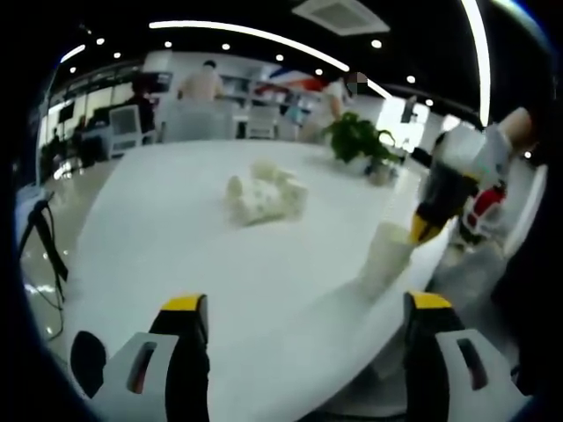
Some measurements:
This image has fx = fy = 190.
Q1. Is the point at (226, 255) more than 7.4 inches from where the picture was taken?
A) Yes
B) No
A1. A) Yes

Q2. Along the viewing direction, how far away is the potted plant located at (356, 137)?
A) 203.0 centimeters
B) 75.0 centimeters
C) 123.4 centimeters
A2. B) 75.0 centimeters

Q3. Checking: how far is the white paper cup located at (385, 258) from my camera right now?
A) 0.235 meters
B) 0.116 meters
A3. A) 0.235 meters

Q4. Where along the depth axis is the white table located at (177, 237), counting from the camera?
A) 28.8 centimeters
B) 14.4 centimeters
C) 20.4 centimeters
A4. A) 28.8 centimeters

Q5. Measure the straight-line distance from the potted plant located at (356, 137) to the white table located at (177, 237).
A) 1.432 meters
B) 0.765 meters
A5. B) 0.765 meters

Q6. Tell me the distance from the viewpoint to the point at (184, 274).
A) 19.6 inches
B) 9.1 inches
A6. B) 9.1 inches

